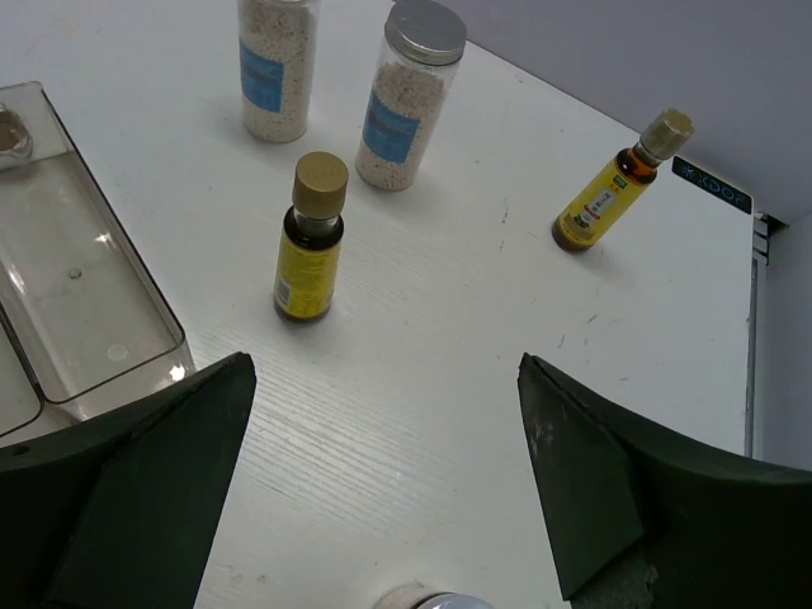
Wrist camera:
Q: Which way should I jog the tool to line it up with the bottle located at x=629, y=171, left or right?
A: right
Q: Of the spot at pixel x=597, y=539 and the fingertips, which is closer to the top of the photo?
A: the fingertips
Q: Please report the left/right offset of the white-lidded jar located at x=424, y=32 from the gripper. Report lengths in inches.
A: 0.7 right
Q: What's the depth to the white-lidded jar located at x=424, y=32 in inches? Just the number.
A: 13.5
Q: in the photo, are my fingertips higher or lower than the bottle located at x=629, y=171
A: lower
